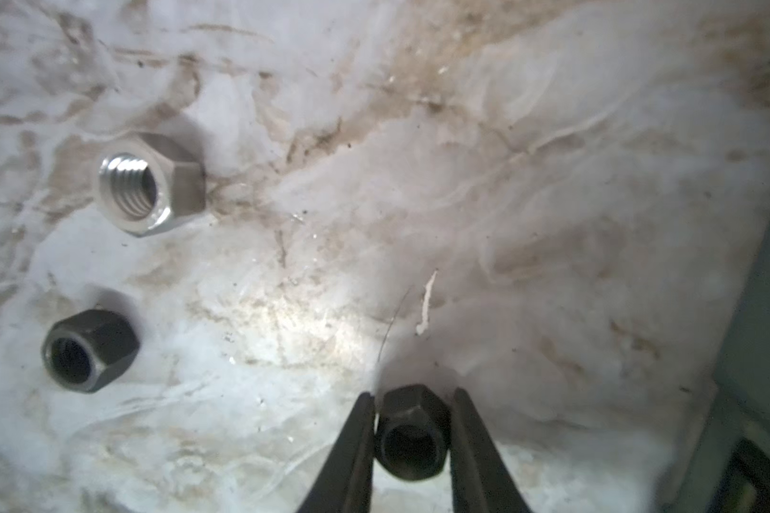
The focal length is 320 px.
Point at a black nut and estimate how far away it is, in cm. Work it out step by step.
Pixel: (92, 345)
Edges: (70, 317), (109, 382)
Apparent size = sqrt((109 - 70)^2 + (382 - 317)^2) = 76 px
Real size: about 2.2 cm
Distance = focal length * real size / apparent size = 320 * 2.2 / 76 = 9.3 cm
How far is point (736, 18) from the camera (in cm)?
7.2
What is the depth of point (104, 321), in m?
0.102
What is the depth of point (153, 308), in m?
0.105
